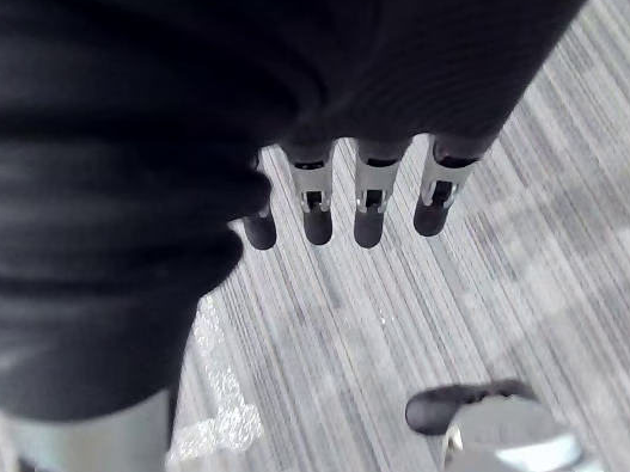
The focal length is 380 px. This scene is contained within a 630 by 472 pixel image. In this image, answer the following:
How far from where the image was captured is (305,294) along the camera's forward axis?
0.618m

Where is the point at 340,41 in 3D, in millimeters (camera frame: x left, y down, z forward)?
(-4, -31, 63)

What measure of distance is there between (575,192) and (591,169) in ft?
0.154

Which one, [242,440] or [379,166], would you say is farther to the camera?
[242,440]

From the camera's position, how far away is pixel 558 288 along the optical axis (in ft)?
1.857

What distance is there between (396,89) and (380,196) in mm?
82

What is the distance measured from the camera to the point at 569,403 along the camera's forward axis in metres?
0.525

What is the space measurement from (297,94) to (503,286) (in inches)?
23.65

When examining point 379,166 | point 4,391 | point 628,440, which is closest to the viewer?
point 4,391

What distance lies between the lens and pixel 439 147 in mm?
116

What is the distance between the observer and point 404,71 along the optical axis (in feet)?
0.246

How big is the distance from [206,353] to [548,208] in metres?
0.600

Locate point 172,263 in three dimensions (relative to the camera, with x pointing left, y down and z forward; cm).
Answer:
(2.3, 0.5, 6.1)

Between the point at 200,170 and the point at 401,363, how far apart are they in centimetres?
57.2

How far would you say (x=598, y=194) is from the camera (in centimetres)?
58.6

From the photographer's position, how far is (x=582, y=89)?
63.2 cm

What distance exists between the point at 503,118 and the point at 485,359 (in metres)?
0.554

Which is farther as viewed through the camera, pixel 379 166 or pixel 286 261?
pixel 286 261

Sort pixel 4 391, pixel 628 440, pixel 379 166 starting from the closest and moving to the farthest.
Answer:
pixel 4 391
pixel 379 166
pixel 628 440

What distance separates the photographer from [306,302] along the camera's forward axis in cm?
61.5

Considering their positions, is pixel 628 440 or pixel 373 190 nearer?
pixel 373 190

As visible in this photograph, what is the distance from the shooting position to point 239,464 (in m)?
0.580

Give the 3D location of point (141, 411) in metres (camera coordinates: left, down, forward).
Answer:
(0.033, 0.034, 0.070)
